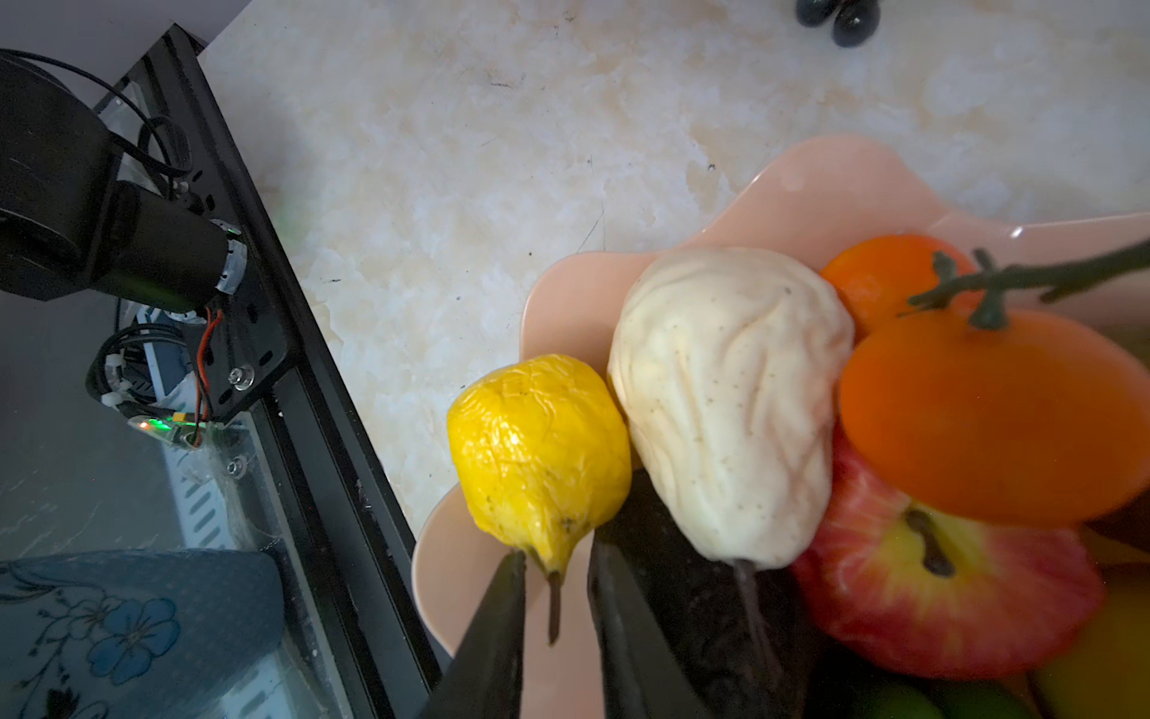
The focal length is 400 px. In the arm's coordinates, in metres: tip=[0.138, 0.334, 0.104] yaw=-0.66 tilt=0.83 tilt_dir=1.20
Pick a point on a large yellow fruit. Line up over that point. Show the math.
Large yellow fruit: at (536, 430)
Where the gripper would land: (553, 570)
Offset right in the image: about -0.003 m
Offset up in the image: about 0.030 m
Image right, in the arm's axes = (cos(yaw), sin(yaw)) = (cos(-0.66), sin(-0.66)) = (0.790, -0.613)
Image up, in the arm's axes = (-sin(yaw), cos(yaw)) = (0.613, 0.790)
Move = offset right * image right + offset up * image up = -0.003 * (0.790, -0.613) + 0.030 * (0.613, 0.790) = (0.016, 0.026) m
New position = tip + move = (0.138, 0.334) + (0.016, 0.026) = (0.154, 0.360) m
Distance to move = sqrt(0.016^2 + 0.026^2) = 0.031 m
Lined up before the move (within 0.02 m)? 0.031 >= 0.02, so no
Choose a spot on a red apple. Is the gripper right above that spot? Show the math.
Red apple: at (952, 597)
Where the gripper would land: (553, 570)
Offset right in the image: about 0.086 m
Offset up in the image: about -0.005 m
Image right, in the arm's axes = (cos(yaw), sin(yaw)) = (cos(-0.66), sin(-0.66)) = (0.790, -0.613)
Image up, in the arm's axes = (-sin(yaw), cos(yaw)) = (0.613, 0.790)
Move = offset right * image right + offset up * image up = 0.086 * (0.790, -0.613) + (-0.005) * (0.613, 0.790) = (0.065, -0.057) m
New position = tip + move = (0.138, 0.334) + (0.065, -0.057) = (0.203, 0.277) m
Distance to move = sqrt(0.065^2 + (-0.057)^2) = 0.086 m
Lined up (within 0.02 m)? 0.086 >= 0.02, so no
